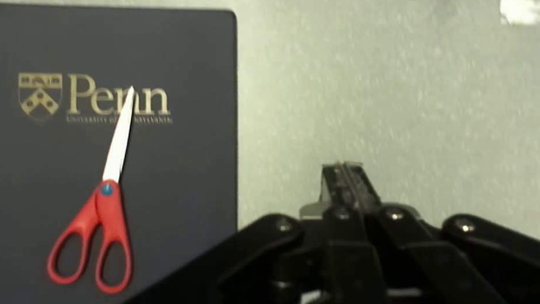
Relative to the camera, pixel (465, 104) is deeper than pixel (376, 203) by 10 inches.
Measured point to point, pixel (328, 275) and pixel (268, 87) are 12 inches apart.
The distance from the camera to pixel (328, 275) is 4 inches.
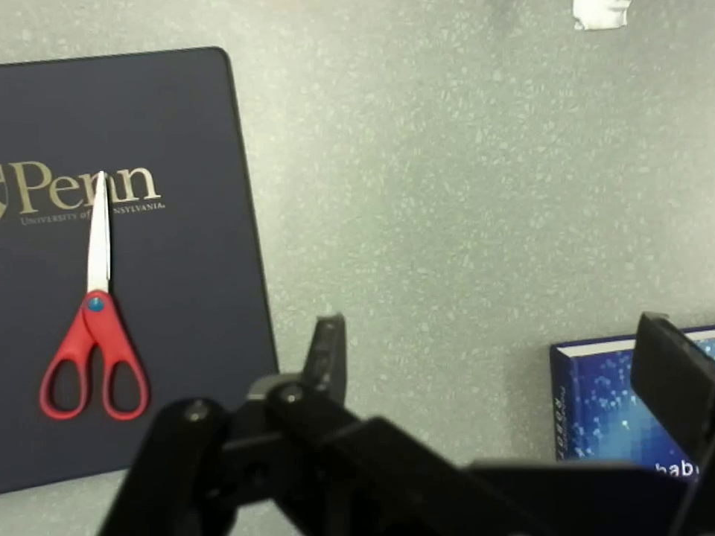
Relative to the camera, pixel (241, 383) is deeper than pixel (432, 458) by 13 inches.
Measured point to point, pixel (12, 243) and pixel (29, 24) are 6 inches apart.
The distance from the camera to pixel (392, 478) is 3 inches.
